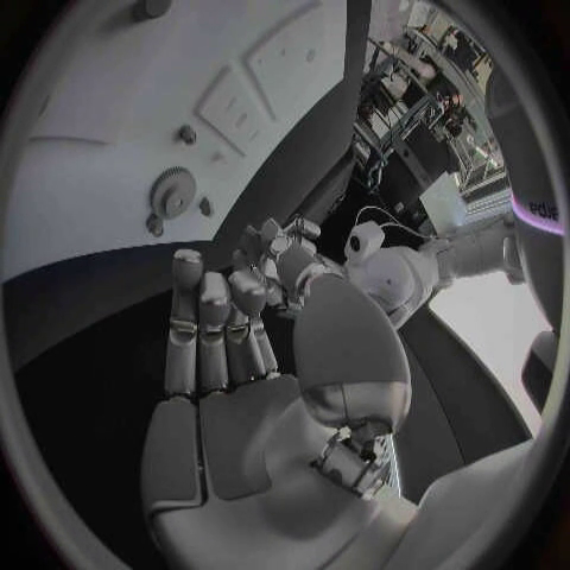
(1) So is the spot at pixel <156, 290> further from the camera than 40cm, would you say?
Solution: no
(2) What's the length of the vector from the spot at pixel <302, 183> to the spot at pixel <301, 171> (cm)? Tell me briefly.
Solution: 9.5cm or so.
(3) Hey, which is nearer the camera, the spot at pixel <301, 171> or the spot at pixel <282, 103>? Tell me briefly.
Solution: Looks like the spot at pixel <282, 103>.
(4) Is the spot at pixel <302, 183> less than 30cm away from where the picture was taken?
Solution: no
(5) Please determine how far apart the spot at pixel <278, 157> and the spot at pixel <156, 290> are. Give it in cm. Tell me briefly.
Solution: Approximately 34.6cm.
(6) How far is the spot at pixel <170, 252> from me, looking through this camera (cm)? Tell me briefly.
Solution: About 25.1cm from the camera.
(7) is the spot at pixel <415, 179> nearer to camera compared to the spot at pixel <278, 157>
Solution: no
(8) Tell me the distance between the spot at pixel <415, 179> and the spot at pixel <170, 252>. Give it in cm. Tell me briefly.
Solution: Just about 138.6cm.
